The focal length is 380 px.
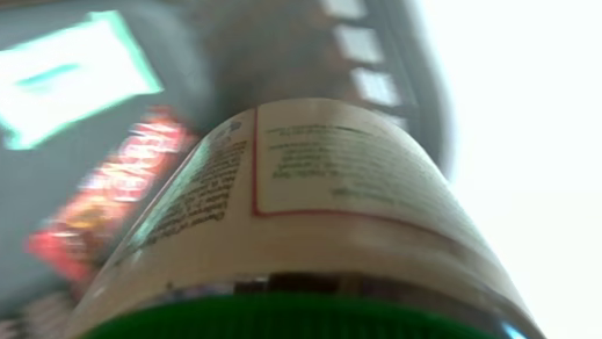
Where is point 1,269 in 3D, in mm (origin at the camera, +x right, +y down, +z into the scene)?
(-243, 81, 297)

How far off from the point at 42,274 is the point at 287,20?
29.8cm

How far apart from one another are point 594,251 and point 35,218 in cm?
60.9

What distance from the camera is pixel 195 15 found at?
393 mm

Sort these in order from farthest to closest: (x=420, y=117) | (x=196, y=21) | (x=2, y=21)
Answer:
(x=196, y=21) > (x=2, y=21) > (x=420, y=117)

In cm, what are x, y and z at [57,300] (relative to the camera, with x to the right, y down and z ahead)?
(-18.9, 10.1, 28.5)

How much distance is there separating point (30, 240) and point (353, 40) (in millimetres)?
312

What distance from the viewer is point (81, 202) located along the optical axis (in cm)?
32.8

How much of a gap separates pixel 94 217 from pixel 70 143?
0.236 ft

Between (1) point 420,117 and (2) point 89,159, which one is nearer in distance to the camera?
(1) point 420,117

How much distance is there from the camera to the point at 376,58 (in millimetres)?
279

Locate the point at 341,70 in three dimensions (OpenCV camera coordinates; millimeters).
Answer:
(32, -80, 303)

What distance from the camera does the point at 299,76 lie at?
1.095 feet

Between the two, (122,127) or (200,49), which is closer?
(122,127)

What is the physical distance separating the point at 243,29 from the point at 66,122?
183mm

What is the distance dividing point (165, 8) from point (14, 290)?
30.4 cm

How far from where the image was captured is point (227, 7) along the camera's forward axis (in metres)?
0.359

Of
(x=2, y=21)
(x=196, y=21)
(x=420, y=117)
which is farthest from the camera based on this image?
(x=196, y=21)

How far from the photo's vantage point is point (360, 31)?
27.9 cm

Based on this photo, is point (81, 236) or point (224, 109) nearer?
point (81, 236)

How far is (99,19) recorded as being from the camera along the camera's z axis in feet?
1.181

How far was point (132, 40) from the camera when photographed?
0.381 meters

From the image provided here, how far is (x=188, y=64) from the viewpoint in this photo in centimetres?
41.5
